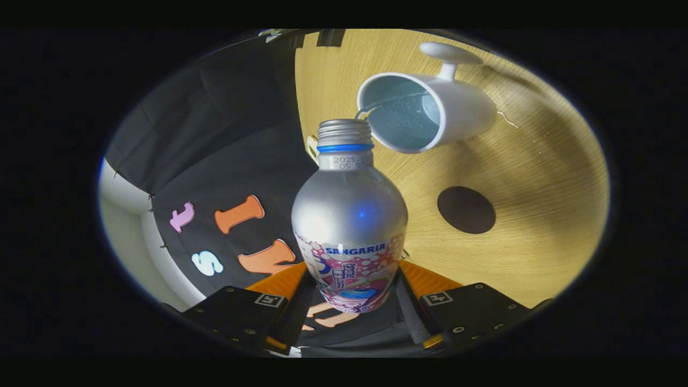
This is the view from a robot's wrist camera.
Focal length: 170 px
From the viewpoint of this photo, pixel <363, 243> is 3 inches away.
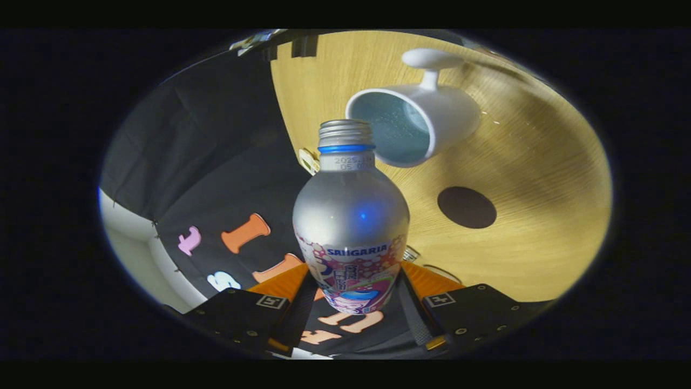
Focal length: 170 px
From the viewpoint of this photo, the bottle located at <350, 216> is 3 inches away.
